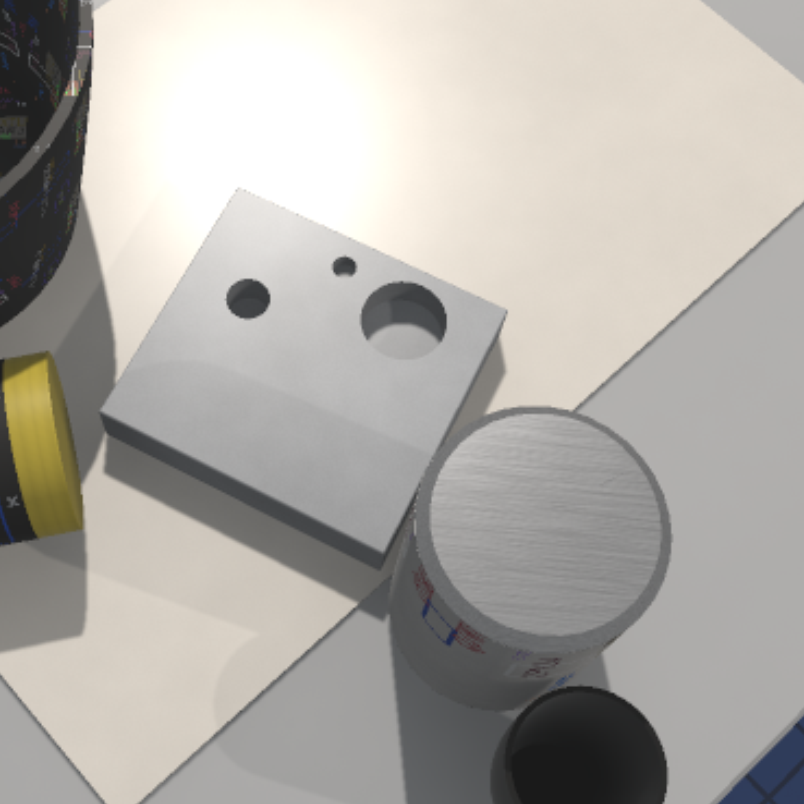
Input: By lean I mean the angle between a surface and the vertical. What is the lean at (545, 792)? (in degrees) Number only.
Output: 90
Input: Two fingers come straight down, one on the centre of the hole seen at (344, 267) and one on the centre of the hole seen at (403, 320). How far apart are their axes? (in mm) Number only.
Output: 31
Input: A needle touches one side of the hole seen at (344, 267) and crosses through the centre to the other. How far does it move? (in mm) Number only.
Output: 9
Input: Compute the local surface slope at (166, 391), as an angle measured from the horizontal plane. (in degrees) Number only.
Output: 0
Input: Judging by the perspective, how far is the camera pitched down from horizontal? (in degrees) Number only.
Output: 68
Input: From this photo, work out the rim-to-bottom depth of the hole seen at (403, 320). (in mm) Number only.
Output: 16
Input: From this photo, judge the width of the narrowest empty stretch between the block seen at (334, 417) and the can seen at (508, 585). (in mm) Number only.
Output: 4
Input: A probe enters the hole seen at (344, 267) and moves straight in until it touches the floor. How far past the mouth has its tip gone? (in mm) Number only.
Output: 7
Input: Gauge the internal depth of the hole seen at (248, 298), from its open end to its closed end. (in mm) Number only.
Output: 17
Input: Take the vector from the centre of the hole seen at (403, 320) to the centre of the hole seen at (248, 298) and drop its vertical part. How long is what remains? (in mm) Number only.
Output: 59
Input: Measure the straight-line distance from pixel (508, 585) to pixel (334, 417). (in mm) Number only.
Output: 128
